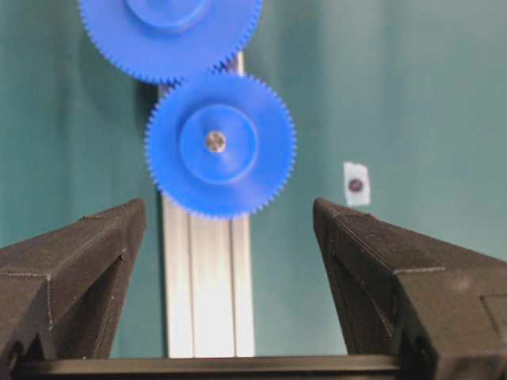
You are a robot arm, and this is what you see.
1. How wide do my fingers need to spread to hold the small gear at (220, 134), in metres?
0.100
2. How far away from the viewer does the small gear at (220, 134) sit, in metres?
0.310
